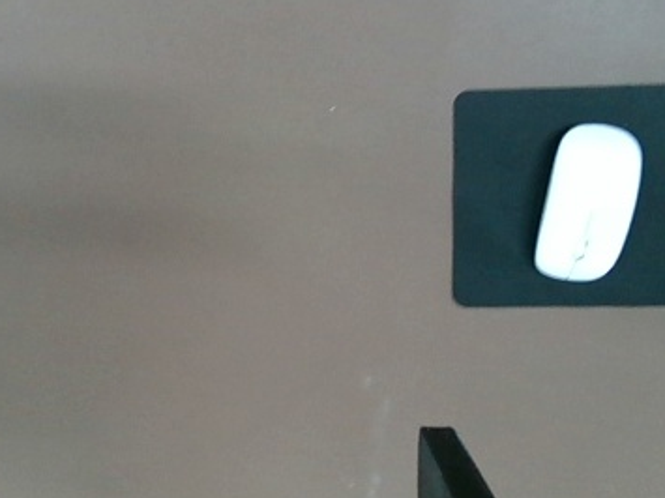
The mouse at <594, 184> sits 412 mm from the gripper's fingertips.
